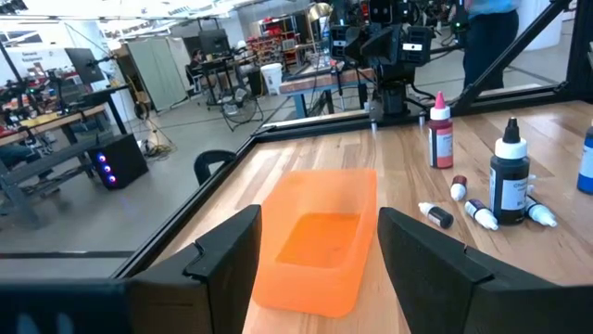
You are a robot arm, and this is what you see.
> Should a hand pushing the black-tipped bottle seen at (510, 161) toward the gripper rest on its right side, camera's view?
Yes
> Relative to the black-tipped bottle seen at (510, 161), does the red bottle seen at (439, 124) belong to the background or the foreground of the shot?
The background
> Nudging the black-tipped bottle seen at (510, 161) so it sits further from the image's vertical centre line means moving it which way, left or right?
Right
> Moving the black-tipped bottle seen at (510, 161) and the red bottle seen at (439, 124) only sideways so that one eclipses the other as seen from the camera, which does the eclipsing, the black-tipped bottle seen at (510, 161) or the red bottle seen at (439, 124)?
The black-tipped bottle
